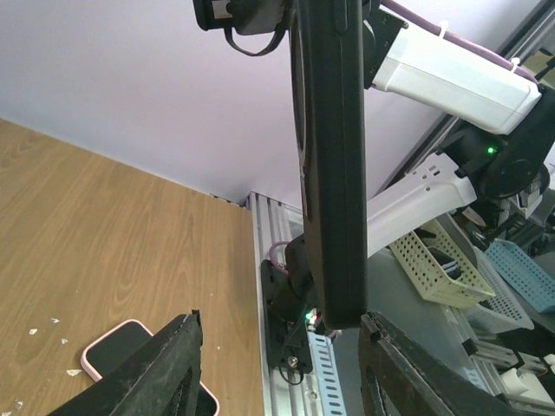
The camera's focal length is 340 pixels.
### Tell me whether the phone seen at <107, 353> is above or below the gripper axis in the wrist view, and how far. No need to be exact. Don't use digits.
Down: twenty-two centimetres

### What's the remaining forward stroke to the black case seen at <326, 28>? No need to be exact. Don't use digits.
Two centimetres

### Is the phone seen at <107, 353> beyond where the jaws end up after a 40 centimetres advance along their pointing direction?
No

